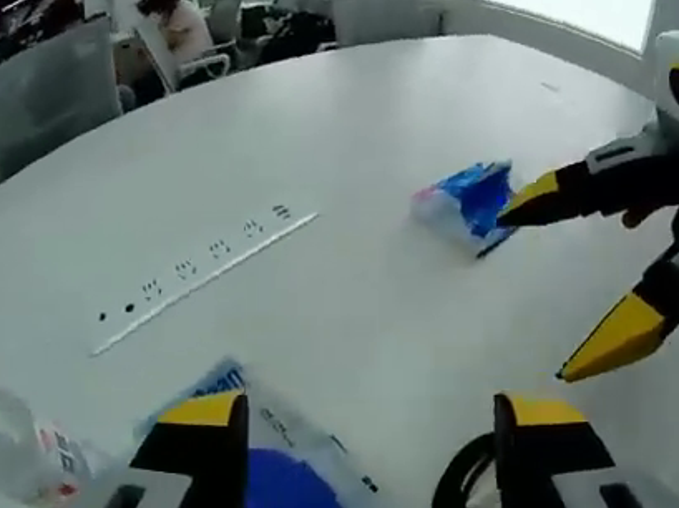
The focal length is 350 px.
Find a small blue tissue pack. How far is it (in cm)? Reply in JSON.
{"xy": [464, 205], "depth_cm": 37.3}
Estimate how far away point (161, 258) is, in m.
0.333
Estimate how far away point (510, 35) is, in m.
2.034
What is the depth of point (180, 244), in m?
0.350
